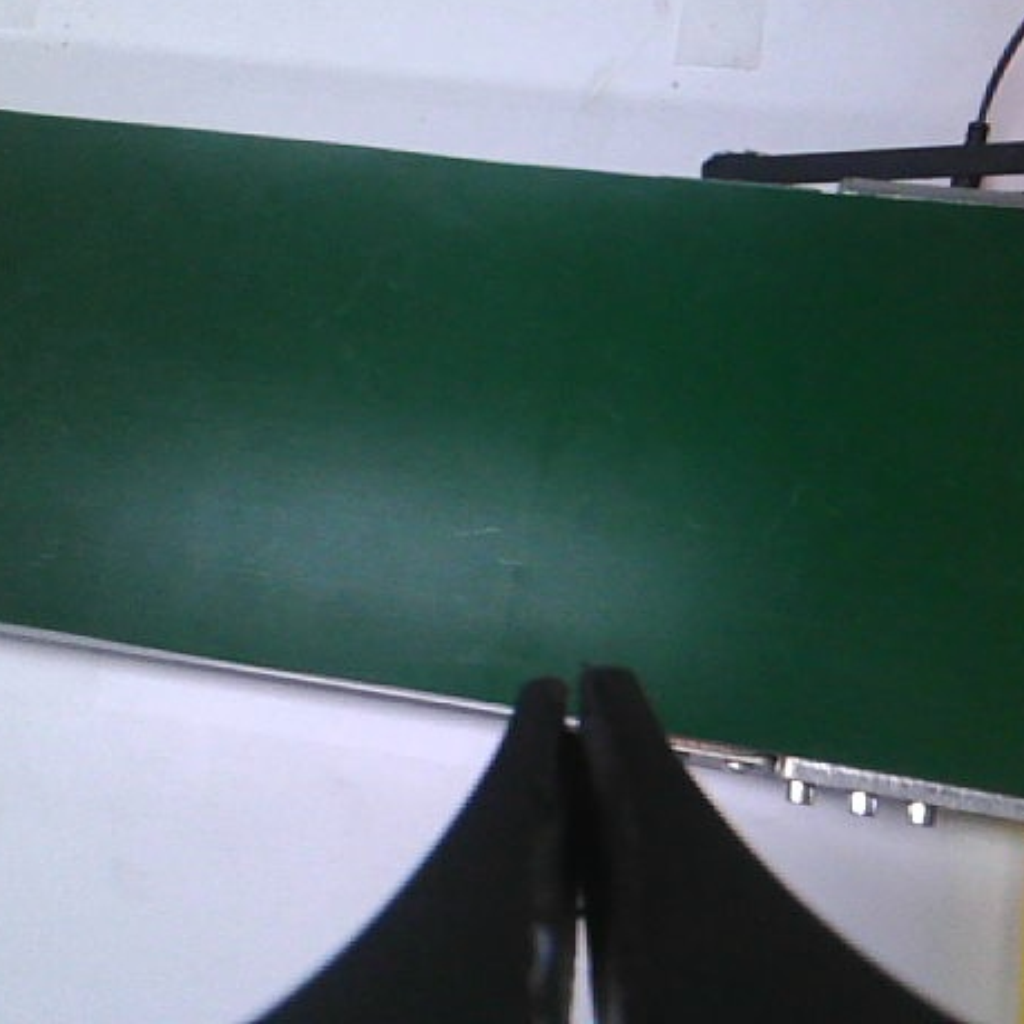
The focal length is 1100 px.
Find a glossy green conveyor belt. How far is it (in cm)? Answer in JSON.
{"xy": [375, 416], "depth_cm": 29.4}
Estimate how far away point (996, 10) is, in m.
0.40
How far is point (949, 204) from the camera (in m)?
0.29
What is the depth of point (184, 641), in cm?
28.2
